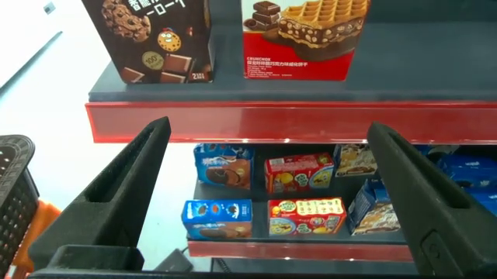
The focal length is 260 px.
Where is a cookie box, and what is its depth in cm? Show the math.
Pixel: (151, 39)
Opposite edges: (103, 42), (208, 42)
Span in the image = 208 - 103 = 105 px
Actual span ≈ 8.4 cm
Distance = focal length × actual span / span in the image = 260 × 8.4 / 105 = 20.8 cm
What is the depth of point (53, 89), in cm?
174.1
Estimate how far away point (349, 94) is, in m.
0.222
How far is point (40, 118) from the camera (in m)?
1.575
